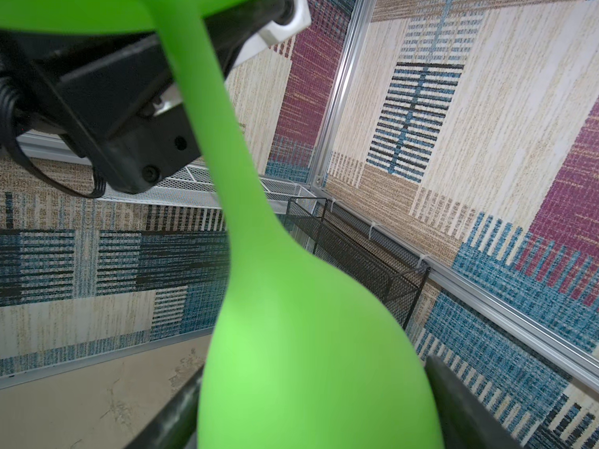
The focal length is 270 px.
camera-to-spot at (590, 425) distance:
34 cm.
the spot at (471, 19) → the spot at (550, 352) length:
52 cm.
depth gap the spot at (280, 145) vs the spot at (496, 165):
27 cm.
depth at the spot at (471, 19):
45 cm.
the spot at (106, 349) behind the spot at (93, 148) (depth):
55 cm.
